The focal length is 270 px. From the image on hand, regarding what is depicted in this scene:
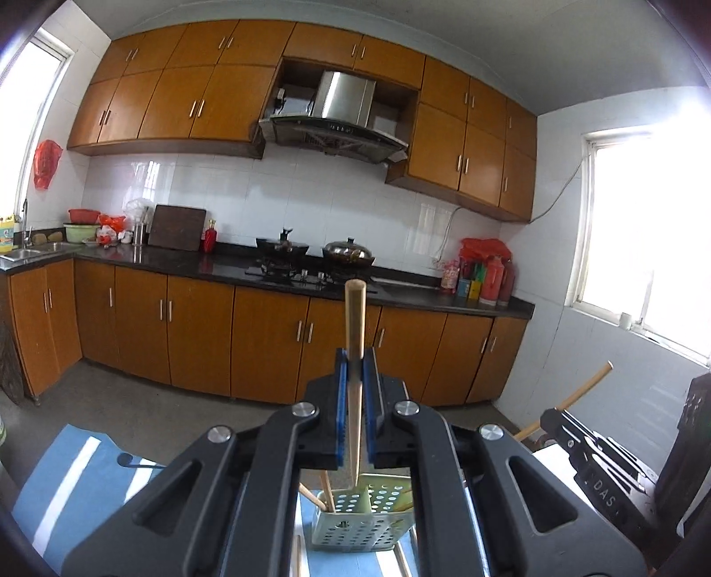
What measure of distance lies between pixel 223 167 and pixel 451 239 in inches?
68.67

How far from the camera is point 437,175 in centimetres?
150.3

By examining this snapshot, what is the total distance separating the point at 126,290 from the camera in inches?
42.19

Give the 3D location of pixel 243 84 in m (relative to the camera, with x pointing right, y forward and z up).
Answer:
(-0.638, 1.133, 1.175)

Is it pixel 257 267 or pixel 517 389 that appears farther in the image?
pixel 517 389

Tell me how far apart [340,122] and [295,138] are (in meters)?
0.355

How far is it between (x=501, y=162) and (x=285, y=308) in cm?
171.3

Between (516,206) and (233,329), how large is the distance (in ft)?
6.534

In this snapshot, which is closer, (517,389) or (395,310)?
(395,310)

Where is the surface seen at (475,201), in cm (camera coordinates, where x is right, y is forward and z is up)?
(82.3, 166.6, 60.0)

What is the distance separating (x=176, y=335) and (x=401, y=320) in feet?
3.963

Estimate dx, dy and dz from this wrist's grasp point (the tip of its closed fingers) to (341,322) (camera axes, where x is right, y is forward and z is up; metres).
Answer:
(-0.065, 1.232, -0.127)

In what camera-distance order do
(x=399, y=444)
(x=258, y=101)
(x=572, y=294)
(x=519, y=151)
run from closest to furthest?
(x=399, y=444), (x=258, y=101), (x=572, y=294), (x=519, y=151)

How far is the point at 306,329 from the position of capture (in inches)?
52.48

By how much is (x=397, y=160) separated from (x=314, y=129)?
579 millimetres

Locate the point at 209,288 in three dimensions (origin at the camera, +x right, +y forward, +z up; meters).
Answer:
(-0.696, 1.182, 0.005)

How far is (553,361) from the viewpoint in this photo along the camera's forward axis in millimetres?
1387

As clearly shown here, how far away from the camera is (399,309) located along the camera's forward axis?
1.415m

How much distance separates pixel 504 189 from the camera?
162.3cm

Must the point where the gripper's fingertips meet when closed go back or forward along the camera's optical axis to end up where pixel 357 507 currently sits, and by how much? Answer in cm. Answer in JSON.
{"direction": "forward", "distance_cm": 13.3}

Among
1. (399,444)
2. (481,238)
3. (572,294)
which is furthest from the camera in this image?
(481,238)

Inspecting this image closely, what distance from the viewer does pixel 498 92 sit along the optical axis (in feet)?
4.755

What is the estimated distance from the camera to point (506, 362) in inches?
66.62

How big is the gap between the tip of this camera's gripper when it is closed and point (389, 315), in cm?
129.6

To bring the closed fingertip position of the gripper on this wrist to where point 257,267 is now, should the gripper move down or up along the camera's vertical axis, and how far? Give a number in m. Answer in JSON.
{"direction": "up", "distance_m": 0.157}

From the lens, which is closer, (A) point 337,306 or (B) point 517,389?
(A) point 337,306

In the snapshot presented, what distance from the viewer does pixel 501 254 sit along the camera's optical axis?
1.827m
